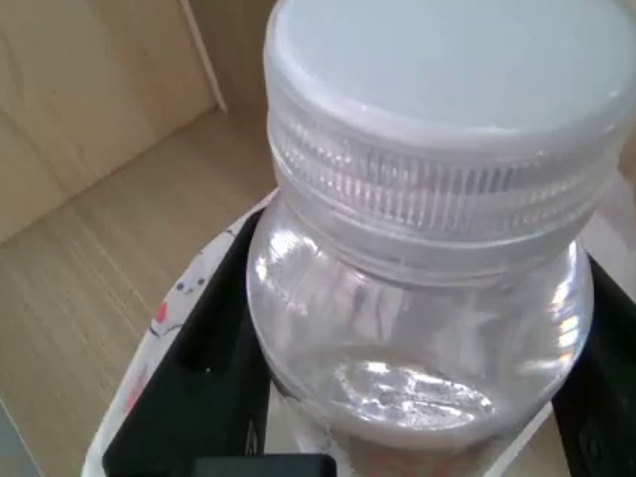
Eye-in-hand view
Operator: Depth estimate for pixel (138, 140), please.
Robot: 0.550 m
Operator: Length of the straight line joining pixel (71, 333) and pixel (11, 324)?
Robot: 0.057 m
Operator: camera to pixel (39, 312) distance pls
Robot: 0.436 m
Operator: Can you estimate how far pixel (81, 276) is from pixel (138, 140)?
Robot: 0.174 m
